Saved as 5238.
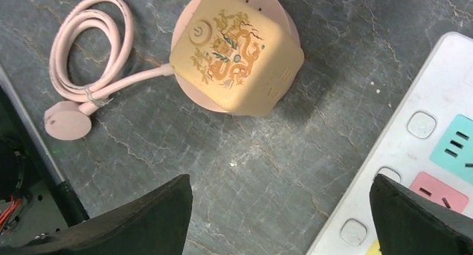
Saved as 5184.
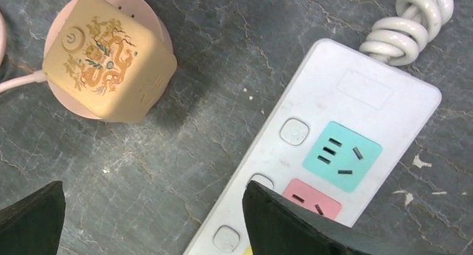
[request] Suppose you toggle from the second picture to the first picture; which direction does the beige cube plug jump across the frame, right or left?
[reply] right
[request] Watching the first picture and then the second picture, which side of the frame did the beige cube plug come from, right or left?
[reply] right
